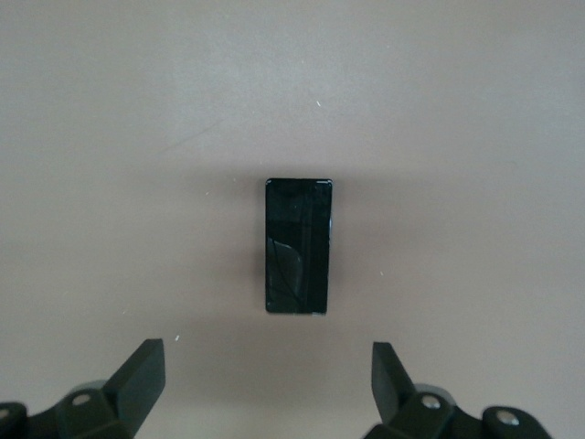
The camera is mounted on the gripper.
Hand cam up/down from the tool axis for the phone at (297, 201): Up
required lateral move for the phone at (297, 201): Right
forward fingertip travel left to the phone at (297, 201): 21.7 centimetres
